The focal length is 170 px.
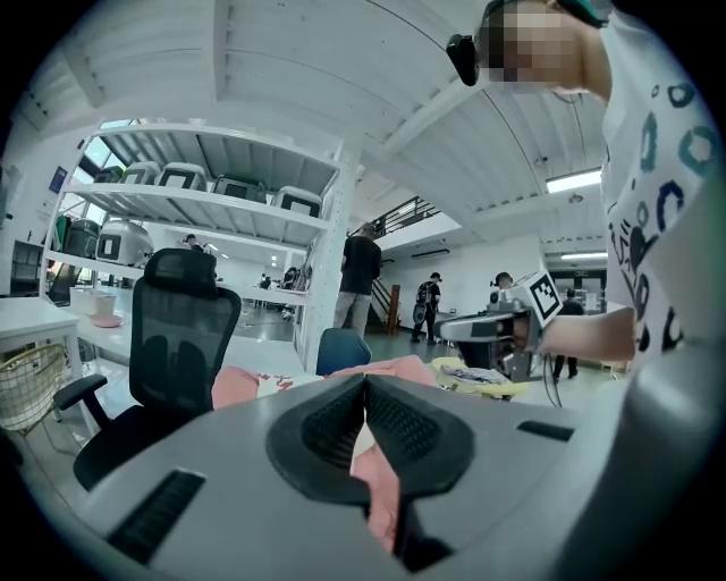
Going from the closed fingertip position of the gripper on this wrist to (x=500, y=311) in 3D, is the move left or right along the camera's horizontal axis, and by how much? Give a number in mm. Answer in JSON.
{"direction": "right", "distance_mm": 203}

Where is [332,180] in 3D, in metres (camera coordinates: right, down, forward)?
(-0.202, -0.777, 1.088)

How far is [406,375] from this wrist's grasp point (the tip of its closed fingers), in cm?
51.0

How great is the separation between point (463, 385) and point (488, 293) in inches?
140.71

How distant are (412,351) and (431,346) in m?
0.707

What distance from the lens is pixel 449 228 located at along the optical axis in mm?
3110

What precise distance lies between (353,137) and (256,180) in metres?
1.300

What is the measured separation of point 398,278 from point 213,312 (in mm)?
5790

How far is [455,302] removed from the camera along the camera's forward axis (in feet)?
13.328

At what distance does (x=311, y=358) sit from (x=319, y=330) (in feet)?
0.538

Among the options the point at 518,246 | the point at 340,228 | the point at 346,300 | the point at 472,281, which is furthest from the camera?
the point at 472,281

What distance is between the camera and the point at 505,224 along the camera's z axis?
2.596 m

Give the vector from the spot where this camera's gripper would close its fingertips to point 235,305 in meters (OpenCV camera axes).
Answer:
(-0.515, 0.008, 0.491)

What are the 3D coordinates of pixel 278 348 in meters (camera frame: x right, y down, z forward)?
(-0.621, 0.438, 1.179)

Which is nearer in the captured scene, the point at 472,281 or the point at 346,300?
the point at 346,300

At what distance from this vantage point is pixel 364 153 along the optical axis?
161.1cm

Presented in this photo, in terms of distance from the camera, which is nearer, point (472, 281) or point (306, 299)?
point (306, 299)

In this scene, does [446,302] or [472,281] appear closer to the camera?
[472,281]

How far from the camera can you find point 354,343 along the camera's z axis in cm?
127.8

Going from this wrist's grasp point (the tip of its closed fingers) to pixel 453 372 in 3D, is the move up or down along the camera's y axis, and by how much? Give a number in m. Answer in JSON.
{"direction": "down", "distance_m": 0.375}

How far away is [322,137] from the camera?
142.5 centimetres

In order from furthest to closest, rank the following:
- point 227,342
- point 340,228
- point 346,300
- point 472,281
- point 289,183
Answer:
point 472,281
point 346,300
point 340,228
point 289,183
point 227,342

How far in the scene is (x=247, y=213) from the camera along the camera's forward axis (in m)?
0.808

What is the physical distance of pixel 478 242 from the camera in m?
3.683

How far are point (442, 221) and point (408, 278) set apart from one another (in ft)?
8.282

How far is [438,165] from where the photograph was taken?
183.8 centimetres

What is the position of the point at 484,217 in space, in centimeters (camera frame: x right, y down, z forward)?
(215.7, -128.3, 249.5)
